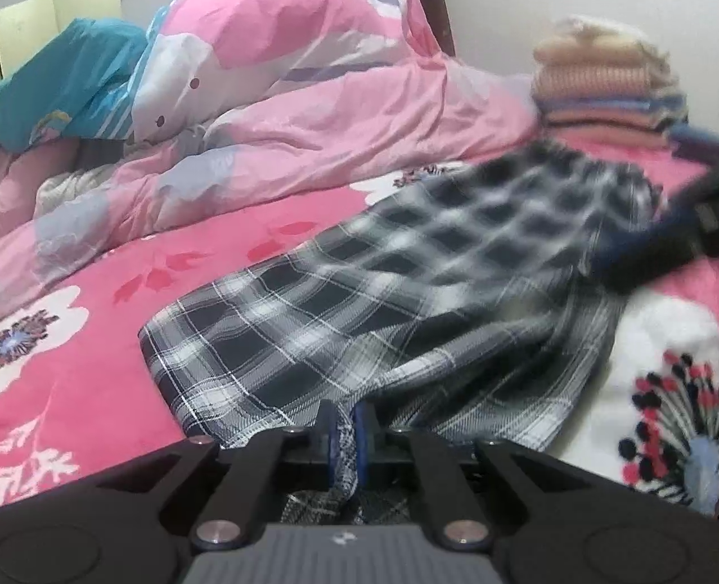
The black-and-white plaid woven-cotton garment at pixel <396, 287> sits 27.5 cm from the camera.
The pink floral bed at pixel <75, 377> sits 29.1 cm from the camera.
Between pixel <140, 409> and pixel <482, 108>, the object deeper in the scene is pixel <482, 108>.
